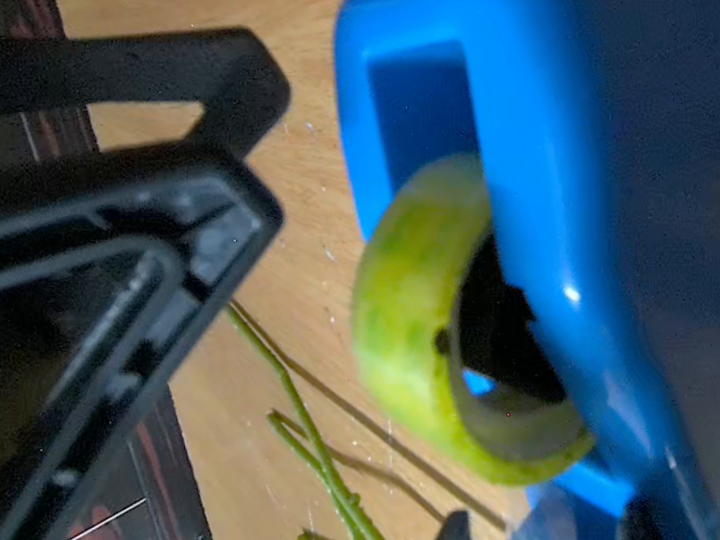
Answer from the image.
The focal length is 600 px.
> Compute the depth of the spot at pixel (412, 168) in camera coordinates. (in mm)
86
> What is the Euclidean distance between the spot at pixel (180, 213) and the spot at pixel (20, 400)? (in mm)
36
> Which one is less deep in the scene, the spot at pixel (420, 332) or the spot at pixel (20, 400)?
spot at pixel (420, 332)
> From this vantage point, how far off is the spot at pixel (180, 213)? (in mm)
90
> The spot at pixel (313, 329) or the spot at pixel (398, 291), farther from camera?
spot at pixel (313, 329)
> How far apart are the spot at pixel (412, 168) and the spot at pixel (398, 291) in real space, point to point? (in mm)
19
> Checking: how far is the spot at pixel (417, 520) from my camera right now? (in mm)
248
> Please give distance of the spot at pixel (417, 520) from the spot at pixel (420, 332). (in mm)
195
